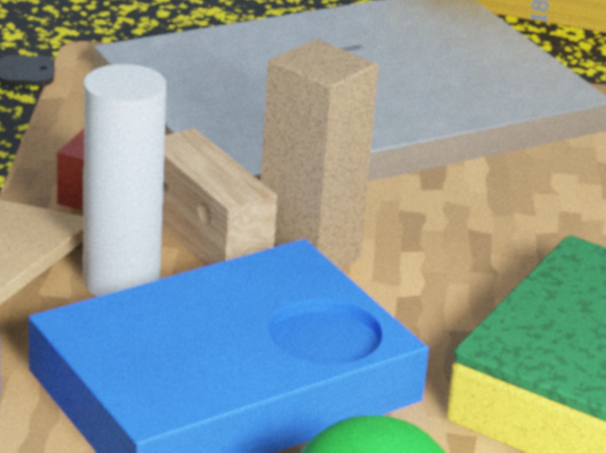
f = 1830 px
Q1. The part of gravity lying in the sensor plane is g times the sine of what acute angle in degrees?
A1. About 59°.

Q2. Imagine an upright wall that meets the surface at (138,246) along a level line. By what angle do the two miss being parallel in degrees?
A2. About 0°.

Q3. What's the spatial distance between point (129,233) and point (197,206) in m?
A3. About 0.043 metres.

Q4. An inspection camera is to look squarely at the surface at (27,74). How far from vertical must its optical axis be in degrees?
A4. About 1°.

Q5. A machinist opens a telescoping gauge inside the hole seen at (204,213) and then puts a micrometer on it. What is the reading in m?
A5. About 0.010 metres.

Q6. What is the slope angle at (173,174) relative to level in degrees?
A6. About 90°.

